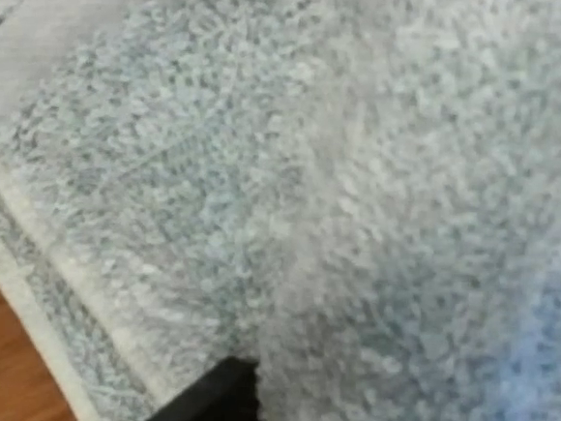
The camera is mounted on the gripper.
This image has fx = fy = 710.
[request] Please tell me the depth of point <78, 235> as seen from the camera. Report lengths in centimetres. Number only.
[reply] 15.1
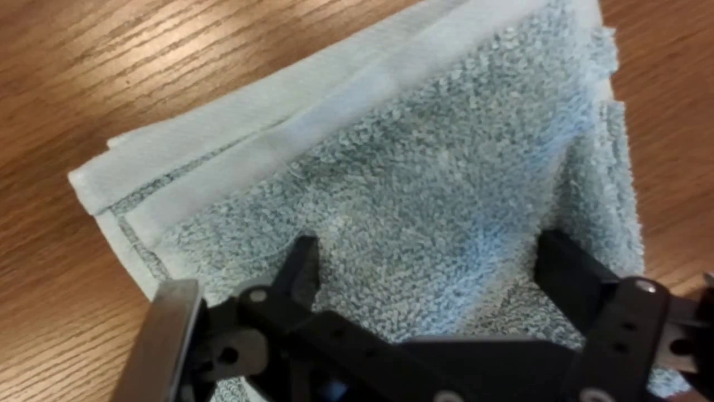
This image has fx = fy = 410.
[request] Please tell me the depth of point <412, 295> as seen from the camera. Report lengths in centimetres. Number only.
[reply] 15.8
